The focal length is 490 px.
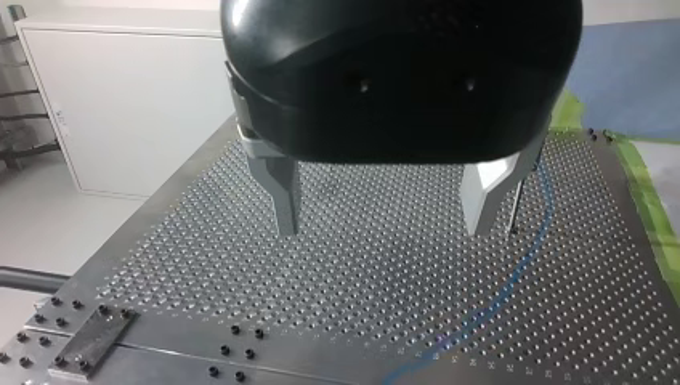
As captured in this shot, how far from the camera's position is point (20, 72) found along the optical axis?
204.4 cm

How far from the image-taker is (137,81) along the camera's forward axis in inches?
67.69

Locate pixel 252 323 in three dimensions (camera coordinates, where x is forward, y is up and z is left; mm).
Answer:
(594, -141, 113)

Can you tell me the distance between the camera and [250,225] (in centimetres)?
76.2

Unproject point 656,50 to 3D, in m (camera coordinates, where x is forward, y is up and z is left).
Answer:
(1.235, 0.398, -0.788)

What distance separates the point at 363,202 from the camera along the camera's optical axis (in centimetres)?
81.0

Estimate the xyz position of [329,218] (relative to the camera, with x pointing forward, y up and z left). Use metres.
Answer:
(0.773, -0.018, 0.025)

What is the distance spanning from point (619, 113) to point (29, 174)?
2.355 metres

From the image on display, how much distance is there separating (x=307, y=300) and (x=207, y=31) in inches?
48.64

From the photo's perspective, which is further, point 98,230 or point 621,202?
point 98,230

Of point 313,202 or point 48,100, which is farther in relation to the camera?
point 48,100

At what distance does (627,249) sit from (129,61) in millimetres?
1609

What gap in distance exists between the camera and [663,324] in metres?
0.587

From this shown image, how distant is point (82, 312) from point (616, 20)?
5.010ft

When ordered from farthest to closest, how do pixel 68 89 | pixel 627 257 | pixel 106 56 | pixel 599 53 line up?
pixel 68 89, pixel 106 56, pixel 599 53, pixel 627 257

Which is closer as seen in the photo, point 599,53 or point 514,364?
point 514,364

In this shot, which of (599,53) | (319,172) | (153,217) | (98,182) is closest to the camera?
(153,217)

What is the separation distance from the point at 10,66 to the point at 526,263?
7.368 feet

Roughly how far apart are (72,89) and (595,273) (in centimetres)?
183.7

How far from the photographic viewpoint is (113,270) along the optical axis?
0.677m

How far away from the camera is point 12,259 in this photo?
1.760m

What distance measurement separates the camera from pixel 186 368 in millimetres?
541

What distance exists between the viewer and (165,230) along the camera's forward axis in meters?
0.752
